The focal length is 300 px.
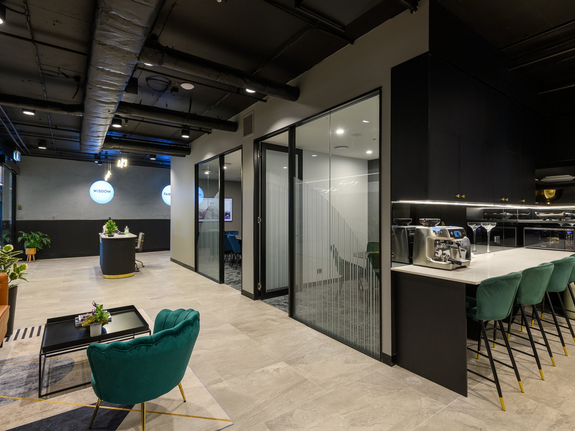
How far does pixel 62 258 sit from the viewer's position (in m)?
10.1

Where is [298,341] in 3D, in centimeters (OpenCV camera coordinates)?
(12, 148, 359)

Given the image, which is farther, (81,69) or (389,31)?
(81,69)

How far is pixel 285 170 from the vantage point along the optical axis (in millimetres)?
5307

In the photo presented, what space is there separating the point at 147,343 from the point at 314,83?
3.54 m

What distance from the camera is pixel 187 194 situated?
26.6 feet

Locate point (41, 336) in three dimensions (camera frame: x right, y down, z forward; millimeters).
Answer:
(-3020, 1478, 3595)

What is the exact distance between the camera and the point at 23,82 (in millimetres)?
4563

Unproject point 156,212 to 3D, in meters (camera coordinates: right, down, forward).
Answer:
(-5.39, -0.10, 12.24)

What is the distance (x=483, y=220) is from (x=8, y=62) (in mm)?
6767

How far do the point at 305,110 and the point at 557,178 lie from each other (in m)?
4.02

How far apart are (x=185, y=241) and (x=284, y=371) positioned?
6190 millimetres

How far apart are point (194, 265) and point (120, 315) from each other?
451cm

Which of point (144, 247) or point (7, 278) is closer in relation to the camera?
point (7, 278)

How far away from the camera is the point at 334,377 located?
2787mm

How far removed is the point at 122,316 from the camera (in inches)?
126

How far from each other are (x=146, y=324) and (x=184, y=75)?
10.9 ft

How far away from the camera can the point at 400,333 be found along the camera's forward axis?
300 centimetres

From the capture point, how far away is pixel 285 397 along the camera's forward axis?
2472 millimetres

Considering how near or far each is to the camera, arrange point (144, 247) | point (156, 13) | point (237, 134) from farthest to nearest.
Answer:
point (144, 247) → point (237, 134) → point (156, 13)

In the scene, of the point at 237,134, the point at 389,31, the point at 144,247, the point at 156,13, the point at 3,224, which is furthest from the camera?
the point at 144,247

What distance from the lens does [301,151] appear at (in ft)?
13.9

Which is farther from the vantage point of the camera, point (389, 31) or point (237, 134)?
point (237, 134)
